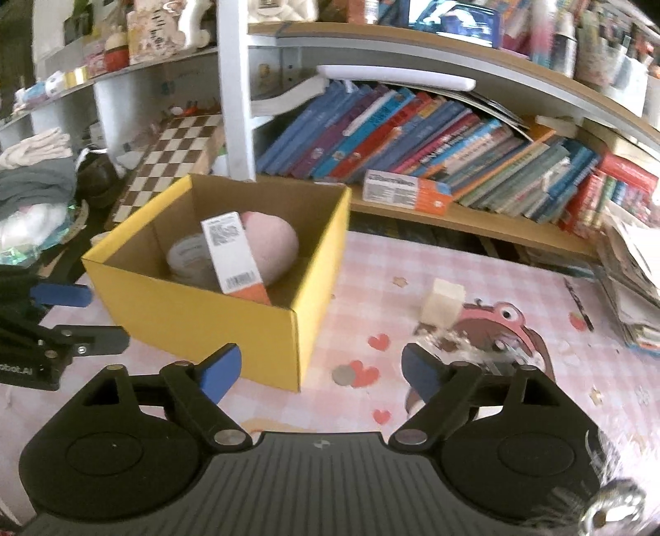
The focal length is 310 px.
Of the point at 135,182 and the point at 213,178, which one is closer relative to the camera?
the point at 213,178

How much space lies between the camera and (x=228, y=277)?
0.291 m

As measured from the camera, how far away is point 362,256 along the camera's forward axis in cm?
45.7

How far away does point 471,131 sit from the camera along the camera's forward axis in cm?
42.9

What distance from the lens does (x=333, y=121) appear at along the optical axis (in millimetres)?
488

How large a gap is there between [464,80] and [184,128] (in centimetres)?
49.3

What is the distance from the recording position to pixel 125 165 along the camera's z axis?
560mm

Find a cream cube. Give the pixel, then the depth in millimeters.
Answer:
[441,305], 333 millimeters

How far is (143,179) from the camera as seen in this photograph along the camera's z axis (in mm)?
469

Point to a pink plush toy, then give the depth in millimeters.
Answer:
(270, 244), 365 millimeters

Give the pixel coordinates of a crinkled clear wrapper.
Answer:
(466, 342)

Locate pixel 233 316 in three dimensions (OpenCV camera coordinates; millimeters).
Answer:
(-66, 31, 228)

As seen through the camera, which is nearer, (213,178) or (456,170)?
(213,178)

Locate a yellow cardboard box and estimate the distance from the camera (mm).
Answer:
(198, 314), 241 mm

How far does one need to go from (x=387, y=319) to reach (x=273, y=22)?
1.484 feet

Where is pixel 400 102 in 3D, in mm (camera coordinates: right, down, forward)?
(133, -284, 439)

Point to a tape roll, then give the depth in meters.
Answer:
(187, 258), 0.420 meters

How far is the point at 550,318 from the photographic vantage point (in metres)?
0.361

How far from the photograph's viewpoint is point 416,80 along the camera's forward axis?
331mm

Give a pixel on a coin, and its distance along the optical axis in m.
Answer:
[344,375], 0.303 m

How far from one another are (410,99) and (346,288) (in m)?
0.328

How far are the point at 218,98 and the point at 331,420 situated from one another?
711 millimetres

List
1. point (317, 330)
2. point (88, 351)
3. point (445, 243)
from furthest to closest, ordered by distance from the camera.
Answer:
point (445, 243)
point (317, 330)
point (88, 351)
